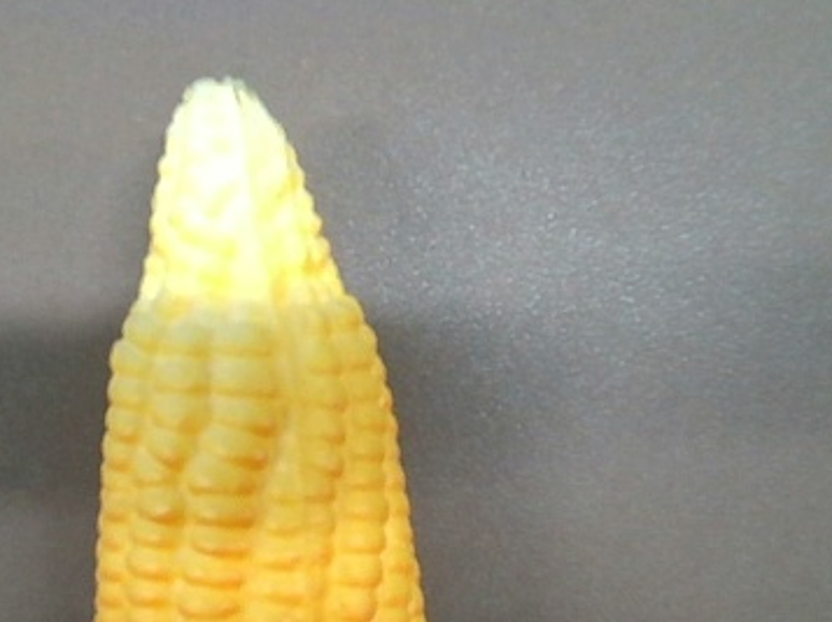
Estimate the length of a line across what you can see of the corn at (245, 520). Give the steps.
Physical size ≈ 4.1 cm
Endpoints: (99, 527), (406, 514)
Apparent size = √((406 - 99)² + (527 - 514)²) = 307 px
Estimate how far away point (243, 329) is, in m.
0.11
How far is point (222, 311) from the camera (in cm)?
11.2
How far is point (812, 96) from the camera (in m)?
0.15
